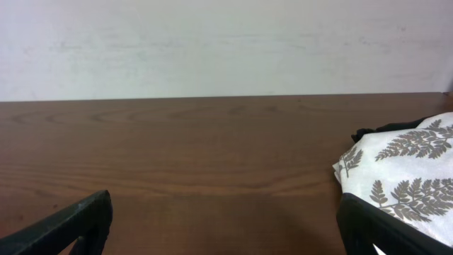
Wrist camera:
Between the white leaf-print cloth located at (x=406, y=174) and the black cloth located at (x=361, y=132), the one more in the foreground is the white leaf-print cloth.
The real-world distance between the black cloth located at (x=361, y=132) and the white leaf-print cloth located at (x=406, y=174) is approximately 99 mm.
